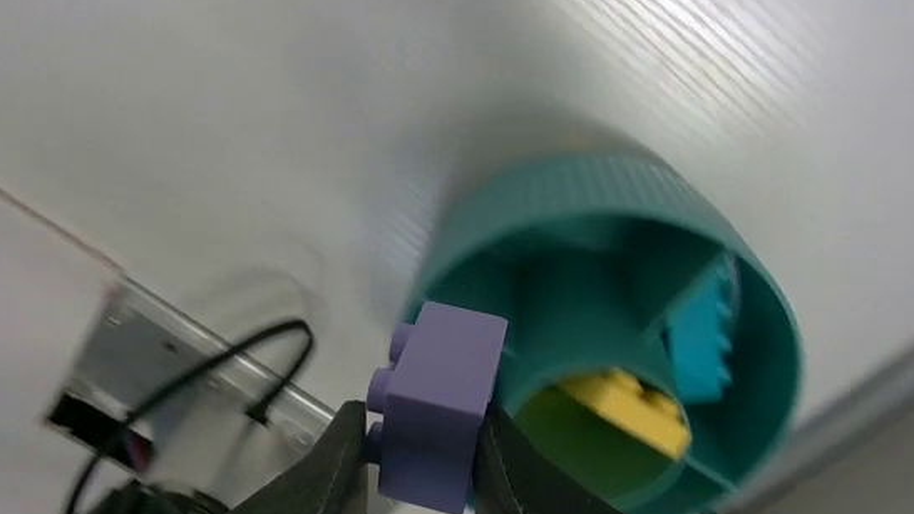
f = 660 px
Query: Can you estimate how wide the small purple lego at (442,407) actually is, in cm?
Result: 2.3 cm
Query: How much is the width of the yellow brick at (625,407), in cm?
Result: 1.6 cm
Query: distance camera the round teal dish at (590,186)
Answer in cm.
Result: 22.3 cm
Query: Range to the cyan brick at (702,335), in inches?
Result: 10.4 in
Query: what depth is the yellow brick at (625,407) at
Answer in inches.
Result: 7.9 in
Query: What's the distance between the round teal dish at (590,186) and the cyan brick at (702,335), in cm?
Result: 8.5 cm
